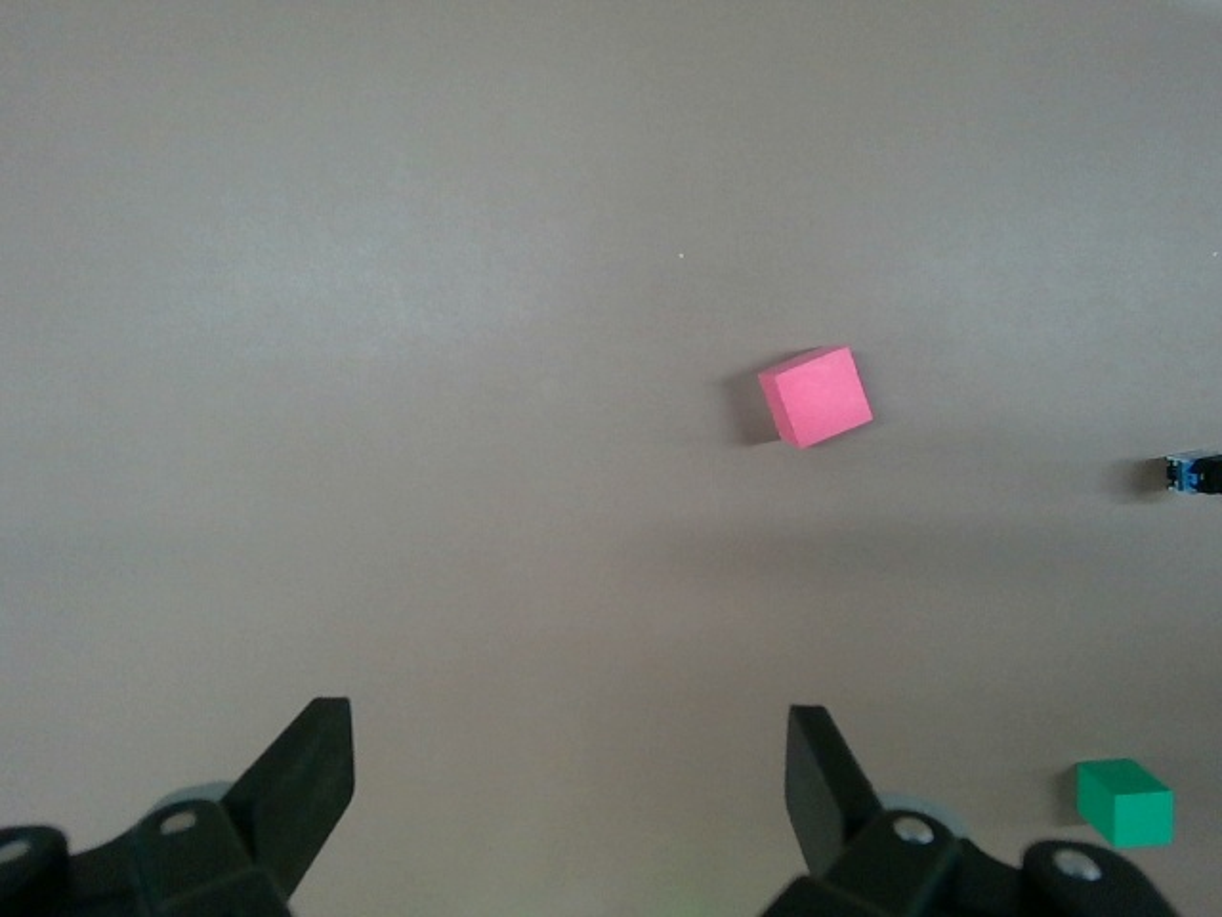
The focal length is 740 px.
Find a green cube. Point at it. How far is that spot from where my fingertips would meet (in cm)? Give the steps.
Where the fingertips would meet: pixel (570, 746), depth ≈ 16.4 cm
Green cube: pixel (1127, 801), depth ≈ 62.2 cm
Forward = object depth - fingertip depth = 62.2 - 16.4 = 45.8 cm
Right of the fingertips ≈ 44.3 cm
Down from the fingertips ≈ 22.1 cm
Straight-line distance = √(forward² + right² + down²) = √(45.8² + 44.3² + 22.1²) = 67.4 cm
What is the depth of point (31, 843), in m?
0.098
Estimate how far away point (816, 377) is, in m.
0.550
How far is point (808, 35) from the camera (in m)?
0.568
